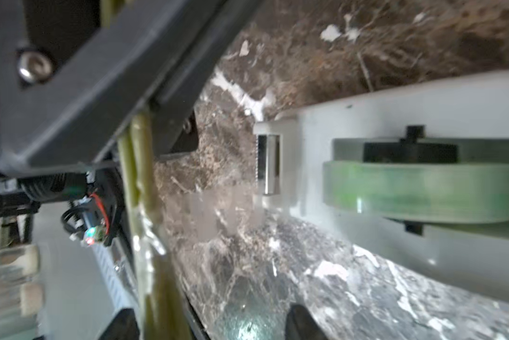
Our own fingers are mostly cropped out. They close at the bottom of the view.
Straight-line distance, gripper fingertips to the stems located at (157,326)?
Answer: Approx. 0.026 m.
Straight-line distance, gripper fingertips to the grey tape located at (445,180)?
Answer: Approx. 0.075 m.
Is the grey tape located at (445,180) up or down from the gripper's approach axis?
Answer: Up.
